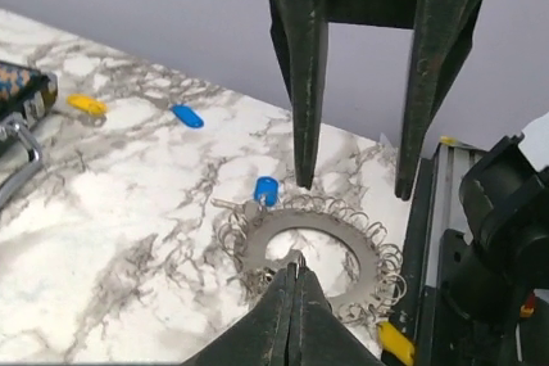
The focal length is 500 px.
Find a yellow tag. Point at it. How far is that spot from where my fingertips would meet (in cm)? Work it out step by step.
Where the fingertips would meet: at (296, 284), depth ≈ 14.9 cm
Yellow tag: at (395, 343), depth ≈ 39.8 cm
Forward = object depth - fingertip depth = 39.8 - 14.9 = 24.9 cm
Right of the fingertips ≈ 6.8 cm
Down from the fingertips ≈ 7.9 cm
Distance = sqrt(forward^2 + right^2 + down^2) = sqrt(24.9^2 + 6.8^2 + 7.9^2) = 27.0 cm
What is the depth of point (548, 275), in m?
0.357
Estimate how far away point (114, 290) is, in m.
0.368
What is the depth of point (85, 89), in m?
0.573
